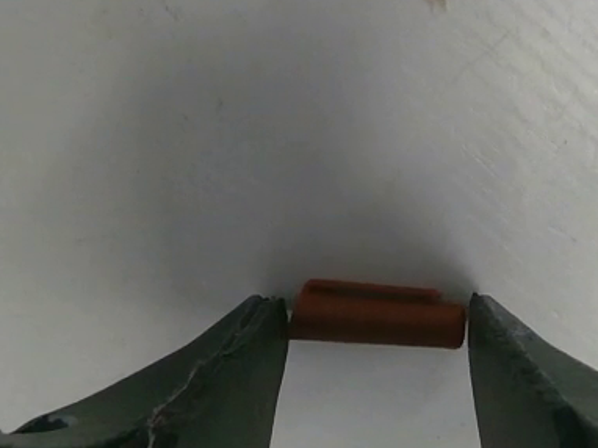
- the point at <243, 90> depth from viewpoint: 13.2 cm
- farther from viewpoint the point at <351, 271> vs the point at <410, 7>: the point at <351, 271>
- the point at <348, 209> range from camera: 14.1 cm
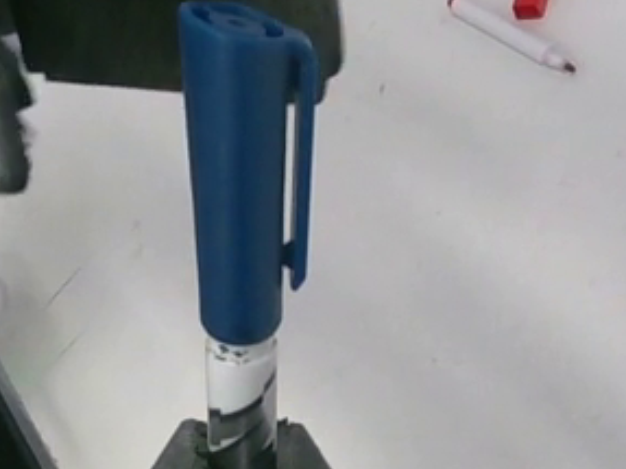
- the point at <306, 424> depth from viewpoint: 39.5 cm
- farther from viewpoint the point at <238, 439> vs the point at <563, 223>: the point at <563, 223>
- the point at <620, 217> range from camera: 37.3 cm
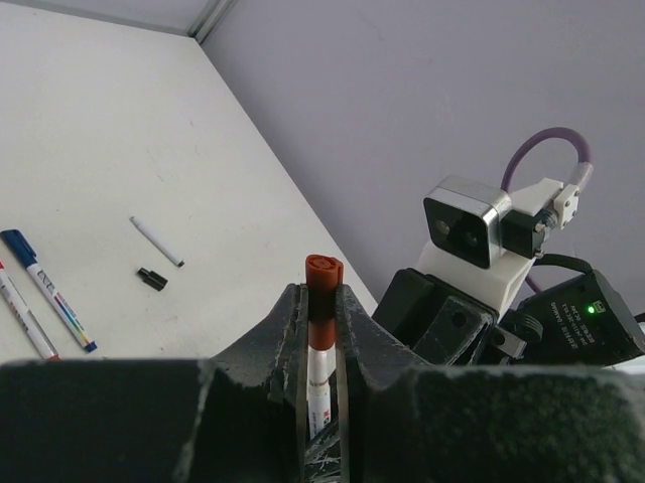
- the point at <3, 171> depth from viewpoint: 40.3 cm
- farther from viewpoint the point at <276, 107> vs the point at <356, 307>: the point at <276, 107>
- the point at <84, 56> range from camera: 56.3 cm
